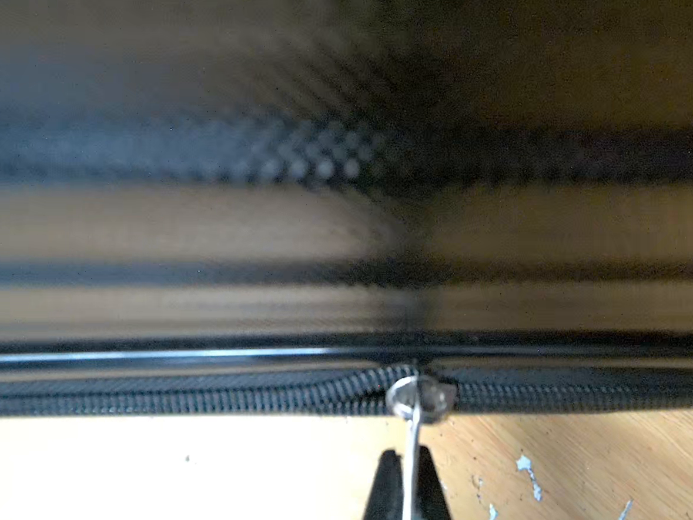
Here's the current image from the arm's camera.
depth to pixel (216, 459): 0.179 meters
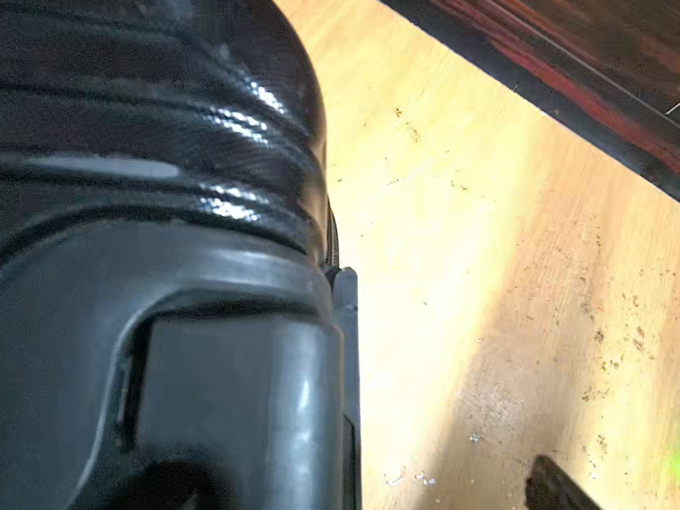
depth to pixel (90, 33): 0.087 meters
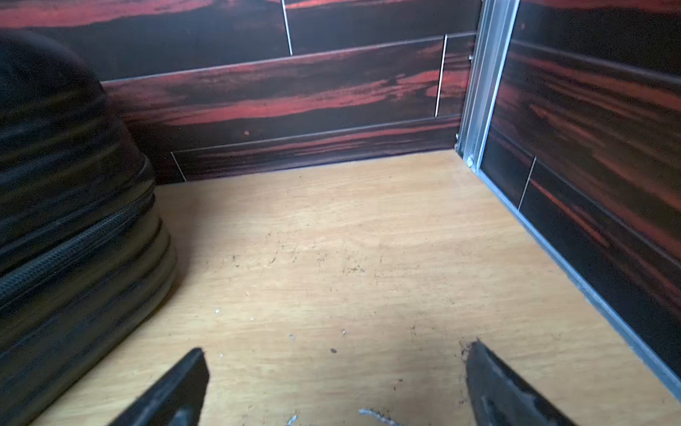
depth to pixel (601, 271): 0.282 meters
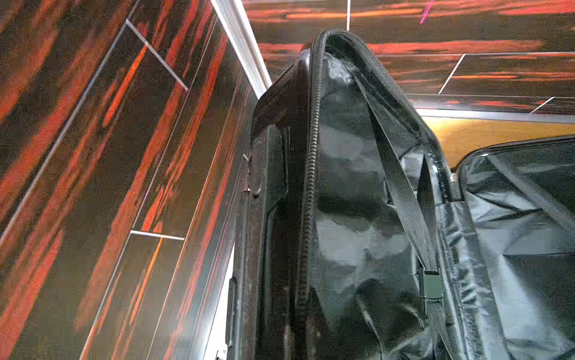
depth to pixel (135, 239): 0.293 meters
